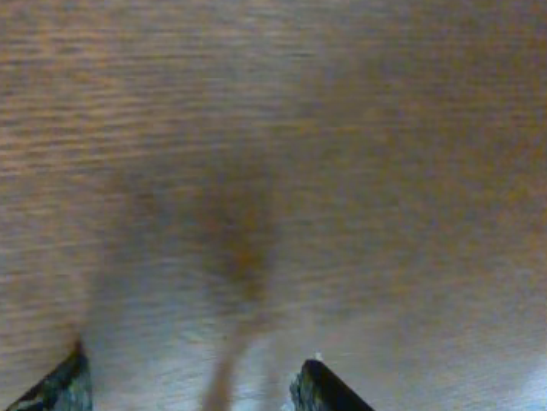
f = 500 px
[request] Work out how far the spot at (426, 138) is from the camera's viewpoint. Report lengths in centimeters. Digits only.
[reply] 10.0
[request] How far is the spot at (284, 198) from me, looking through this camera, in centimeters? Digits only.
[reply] 9.4
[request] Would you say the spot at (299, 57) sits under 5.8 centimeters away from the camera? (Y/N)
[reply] N
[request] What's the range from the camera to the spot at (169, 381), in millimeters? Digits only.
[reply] 104
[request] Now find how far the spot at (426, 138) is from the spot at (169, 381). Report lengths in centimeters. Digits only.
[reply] 7.2
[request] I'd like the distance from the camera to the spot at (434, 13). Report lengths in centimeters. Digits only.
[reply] 8.8
